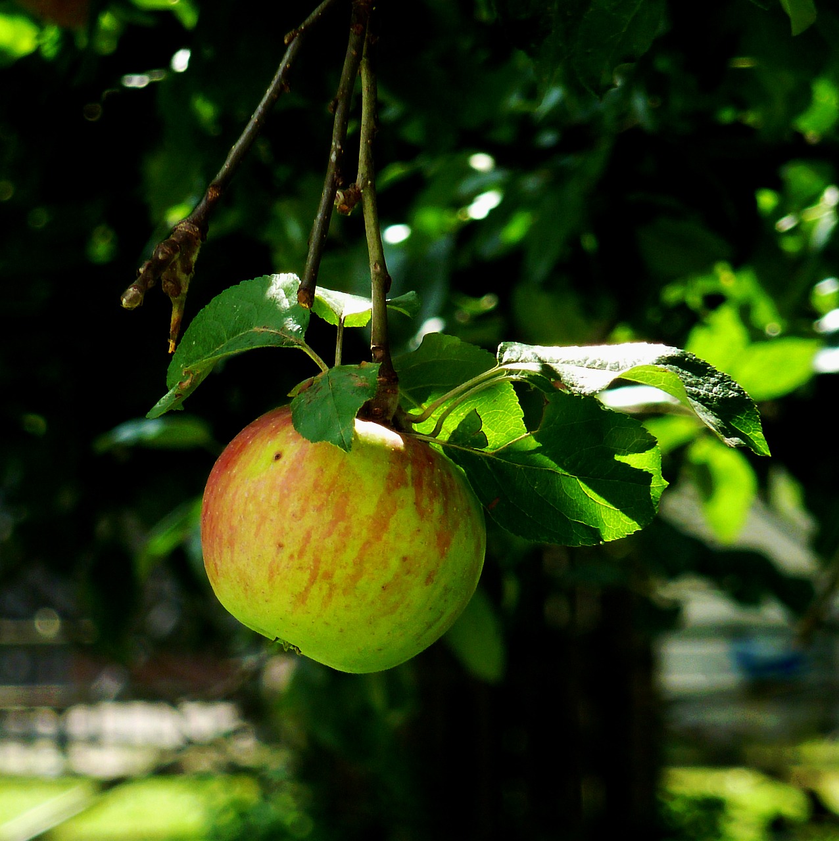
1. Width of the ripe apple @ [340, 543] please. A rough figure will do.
about 8 cm
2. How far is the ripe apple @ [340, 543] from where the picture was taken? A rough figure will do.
about 37 cm
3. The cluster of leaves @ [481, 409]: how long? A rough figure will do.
about 16 cm
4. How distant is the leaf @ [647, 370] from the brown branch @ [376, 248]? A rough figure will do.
about 8 cm
